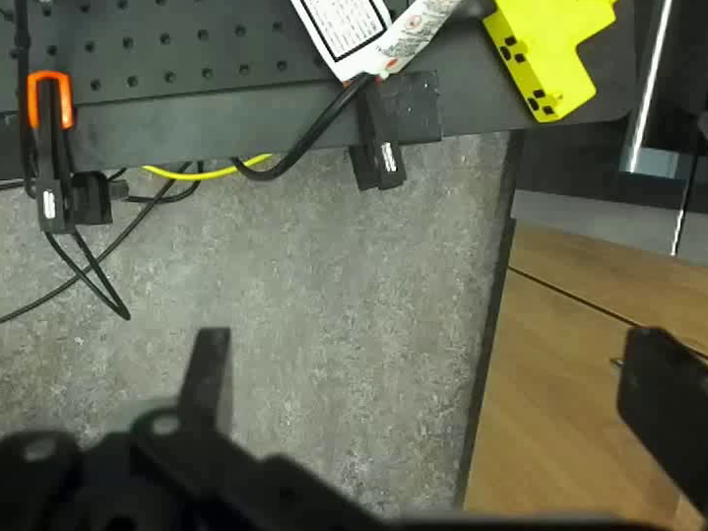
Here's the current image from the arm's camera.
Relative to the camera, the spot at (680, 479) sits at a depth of 0.14 metres.
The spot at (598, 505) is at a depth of 0.83 metres.
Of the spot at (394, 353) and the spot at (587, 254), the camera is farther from the spot at (394, 353).
